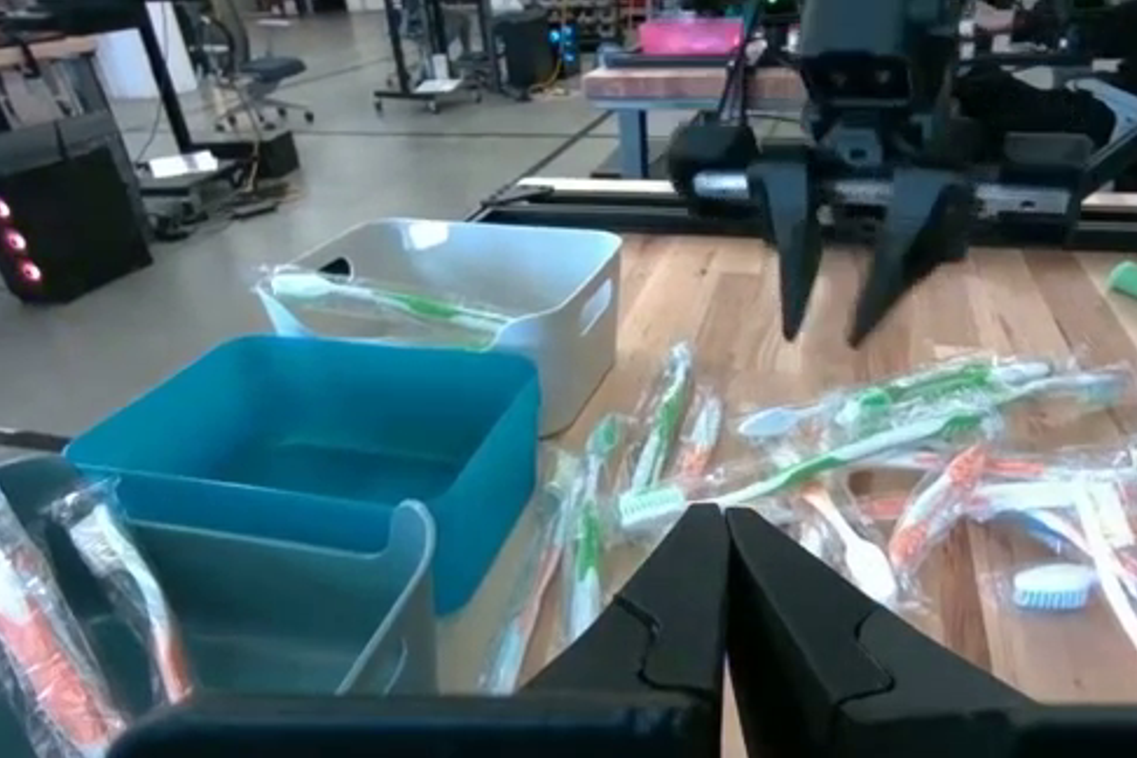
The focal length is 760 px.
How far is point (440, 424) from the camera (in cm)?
41.9
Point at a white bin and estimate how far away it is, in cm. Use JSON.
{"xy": [539, 272], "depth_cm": 52.5}
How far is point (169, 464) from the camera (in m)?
0.379
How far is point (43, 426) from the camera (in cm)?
213.9
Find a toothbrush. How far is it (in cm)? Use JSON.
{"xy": [866, 564], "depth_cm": 29.8}
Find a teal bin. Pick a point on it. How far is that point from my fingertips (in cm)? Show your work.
Where the fingertips would meet: at (724, 555), depth ≈ 11.0 cm
Teal bin: at (309, 429), depth ≈ 44.3 cm
Ahead = object depth − fingertip depth = 44.3 − 11.0 = 33.3 cm
Right of the fingertips ≈ -21.2 cm
Down from the fingertips ≈ -1.5 cm
Distance = √(ahead² + right² + down²) = √(33.3² + (-21.2)² + (-1.5)²) = 39.5 cm
